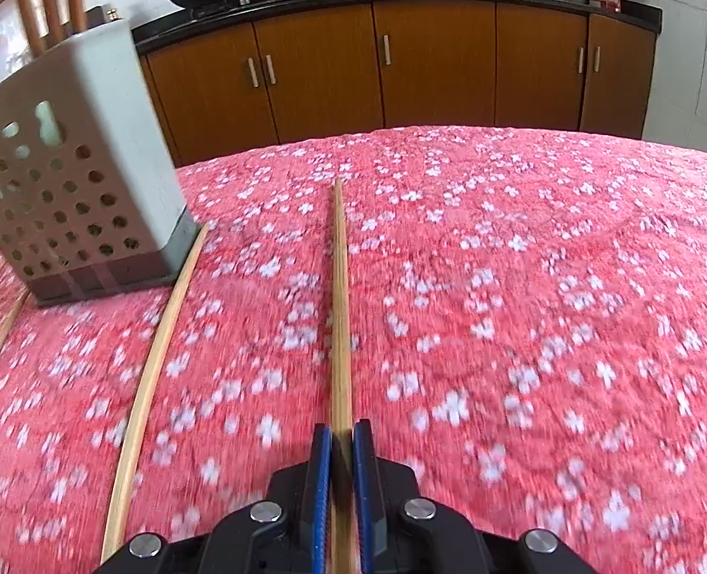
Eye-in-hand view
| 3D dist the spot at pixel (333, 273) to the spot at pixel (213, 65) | 125.2 centimeters. |
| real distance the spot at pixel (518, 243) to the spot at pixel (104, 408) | 21.6 centimeters. |
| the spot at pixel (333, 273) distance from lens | 18.7 centimeters. |
